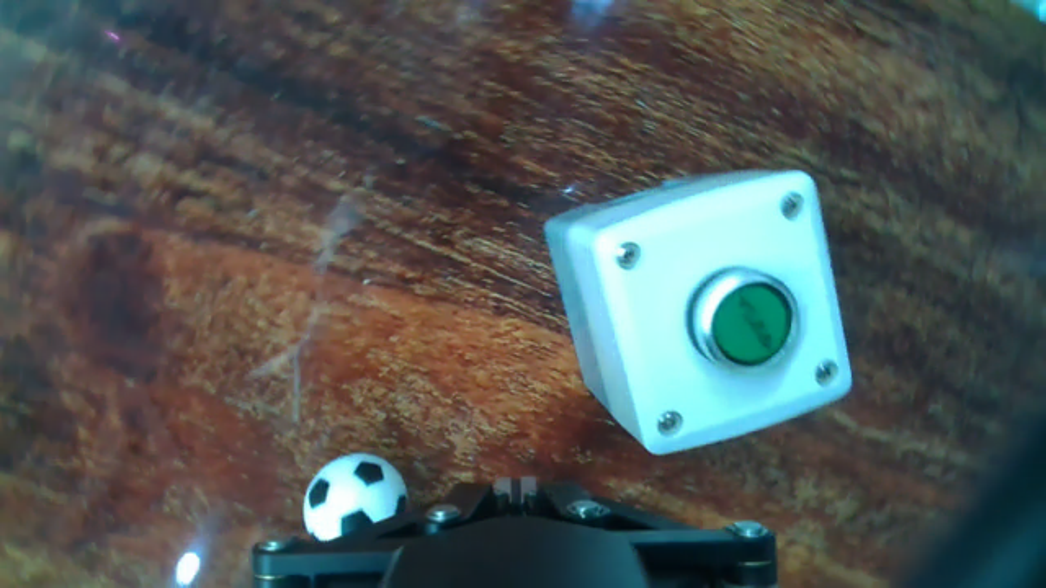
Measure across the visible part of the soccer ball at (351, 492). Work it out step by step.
True span ≈ 3.4 cm
Edges: (303, 511), (398, 474)
Span in pixels = √((398 − 303)² + (511 − 474)²) = 102 px
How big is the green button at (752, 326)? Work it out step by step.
True span ≈ 2.3 cm
Edges: (752, 285), (752, 365)
Span in pixels = 365 − 285 = 80 px
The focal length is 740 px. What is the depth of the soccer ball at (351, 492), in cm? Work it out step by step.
Distance from the camera = focal length × true span ÷ span in pixels = 740 × 3.4 ÷ 102 = 24.7 cm
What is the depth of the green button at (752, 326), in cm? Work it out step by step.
Distance from the camera = focal length × true span ÷ span in pixels = 740 × 2.3 ÷ 80 = 21.3 cm
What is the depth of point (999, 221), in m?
0.316
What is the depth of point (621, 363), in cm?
21.7
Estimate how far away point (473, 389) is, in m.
0.285
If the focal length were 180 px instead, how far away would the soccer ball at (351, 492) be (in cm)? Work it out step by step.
Distance from the camera = focal length × true span ÷ span in pixels = 180 × 3.4 ÷ 102 = 6.0 cm
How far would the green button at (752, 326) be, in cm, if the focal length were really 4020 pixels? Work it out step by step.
Distance from the camera = focal length × true span ÷ span in pixels = 4020 × 2.3 ÷ 80 = 115.6 cm
